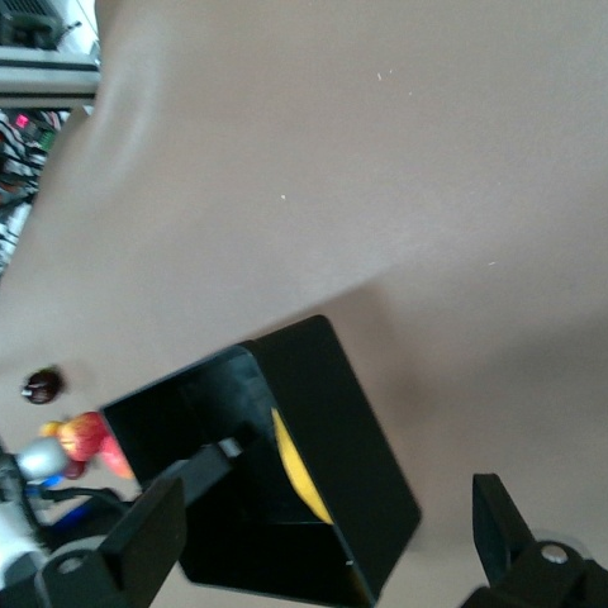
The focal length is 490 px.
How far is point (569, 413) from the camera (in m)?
0.345
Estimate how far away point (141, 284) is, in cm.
61.9
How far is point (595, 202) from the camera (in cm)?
29.0
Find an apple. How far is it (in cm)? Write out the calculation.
Position in the image: (81, 436)
Edges: (75, 418), (93, 455)
Size in the image = sqrt((93 - 75)^2 + (455 - 418)^2) = 41 px
Actual size: about 6.2 cm
Distance from the camera = focal length * actual size / size in the image = 490 * 6.2 / 41 = 74.1 cm
